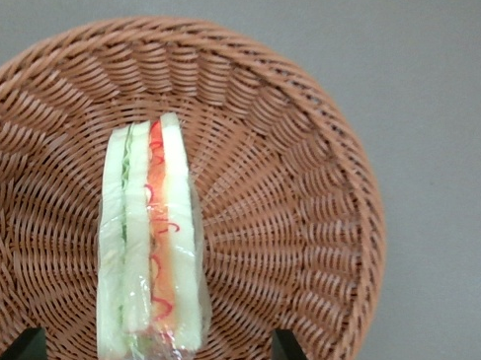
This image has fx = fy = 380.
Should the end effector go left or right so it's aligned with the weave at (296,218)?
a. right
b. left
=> a. right
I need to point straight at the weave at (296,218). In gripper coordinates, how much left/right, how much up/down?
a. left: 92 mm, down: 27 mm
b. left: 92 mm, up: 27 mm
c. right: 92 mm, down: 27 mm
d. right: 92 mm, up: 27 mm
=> d. right: 92 mm, up: 27 mm
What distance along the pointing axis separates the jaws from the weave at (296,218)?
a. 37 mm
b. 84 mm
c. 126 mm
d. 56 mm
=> c. 126 mm
